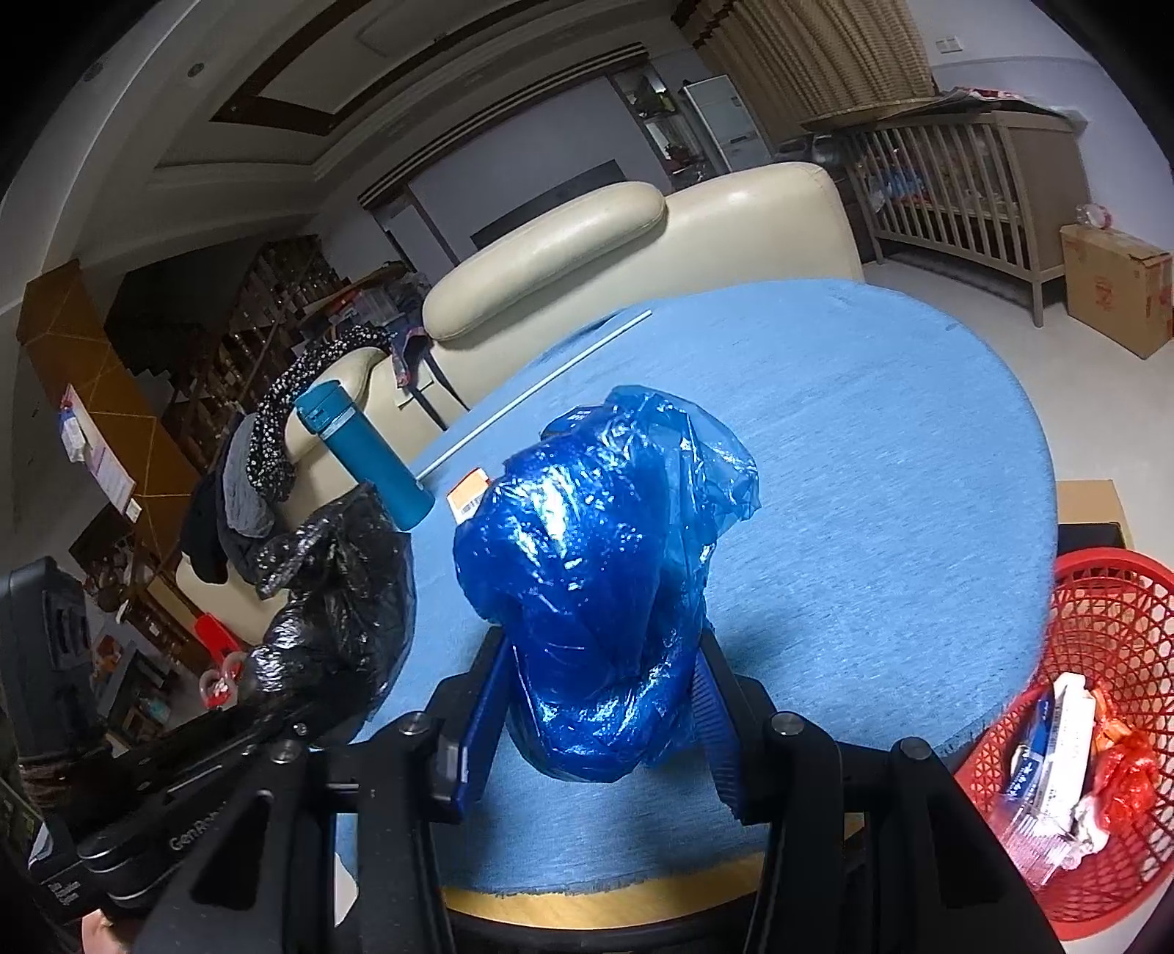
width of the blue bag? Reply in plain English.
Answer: The real-world width of the blue bag is close to 6 centimeters.
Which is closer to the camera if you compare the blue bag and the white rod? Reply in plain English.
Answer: Comparing how far the blue bag and the white rod are from the camera, the nearer is the blue bag.
